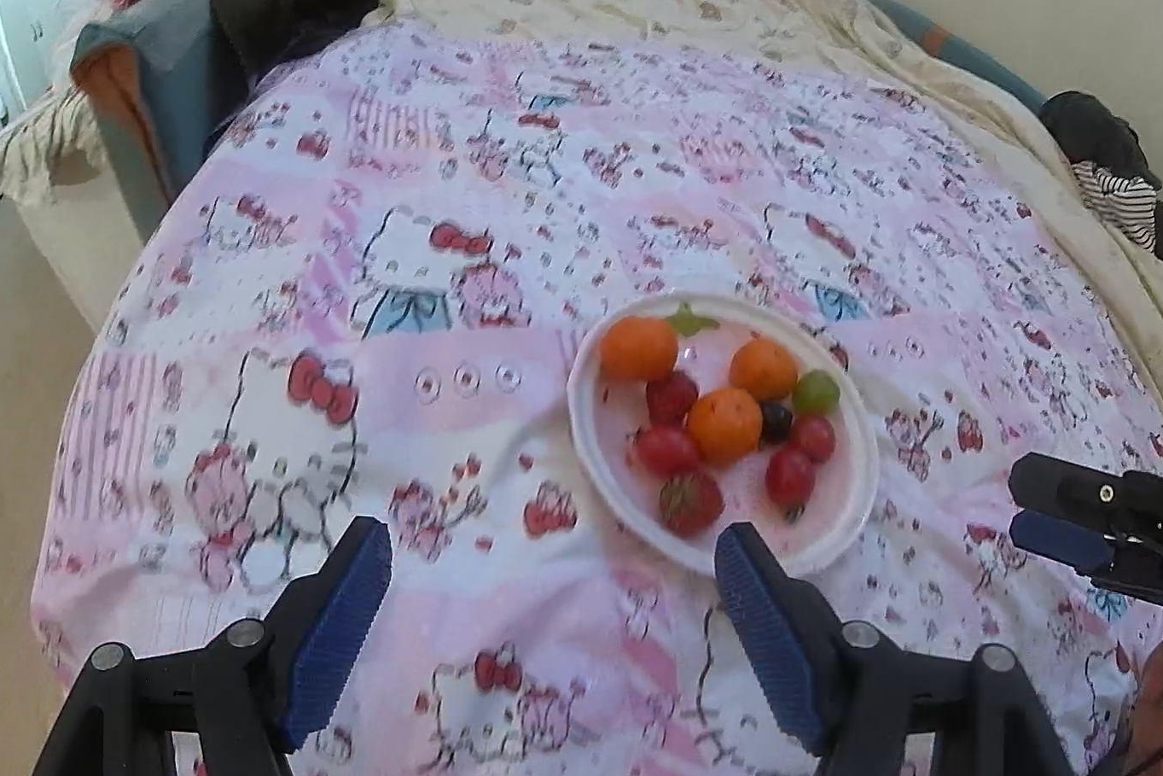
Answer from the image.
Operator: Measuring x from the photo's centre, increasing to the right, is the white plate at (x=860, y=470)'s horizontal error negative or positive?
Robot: positive
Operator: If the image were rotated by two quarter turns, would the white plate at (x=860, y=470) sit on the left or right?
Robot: left
